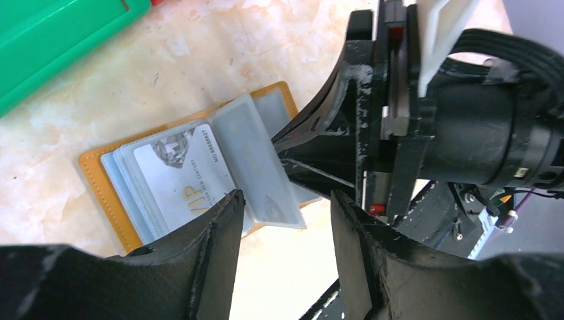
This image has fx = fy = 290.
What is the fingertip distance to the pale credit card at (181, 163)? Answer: 0.089 meters
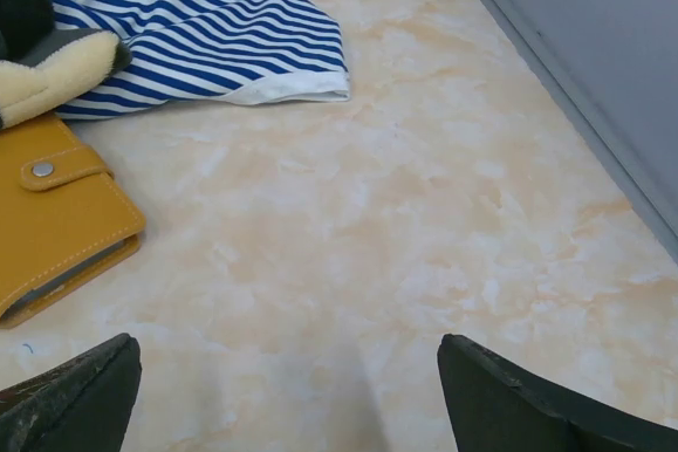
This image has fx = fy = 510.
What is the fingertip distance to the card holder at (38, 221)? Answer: 0.150 meters
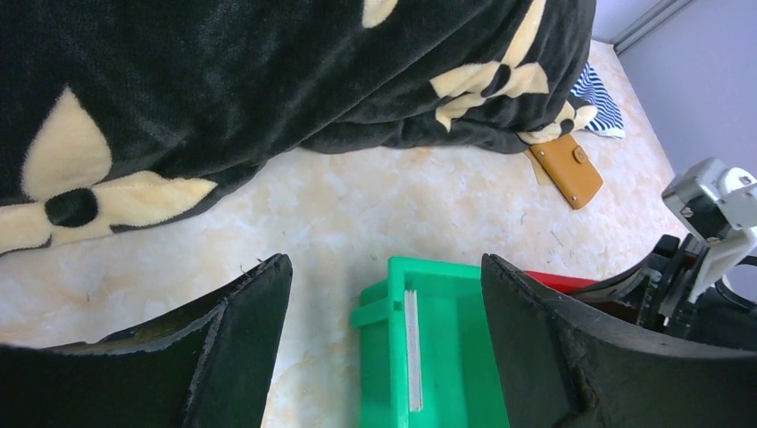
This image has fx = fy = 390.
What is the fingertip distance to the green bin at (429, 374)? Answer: 0.221 meters
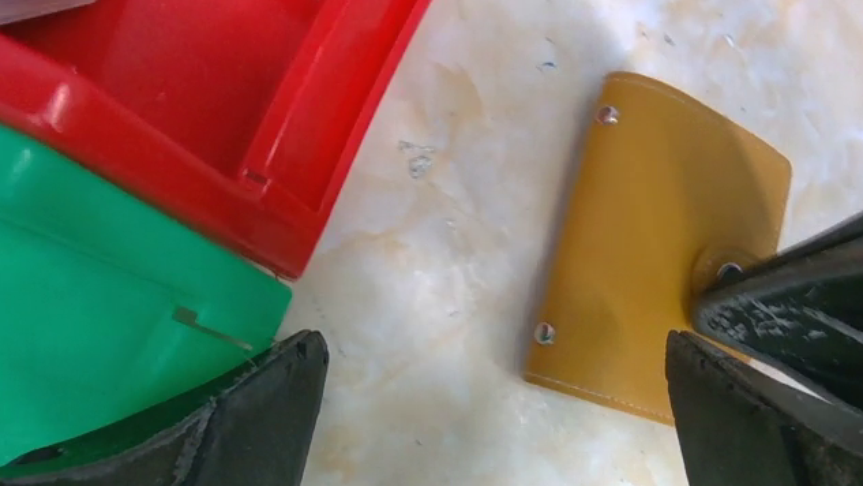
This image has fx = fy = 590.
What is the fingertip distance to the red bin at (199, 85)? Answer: 0.104 meters
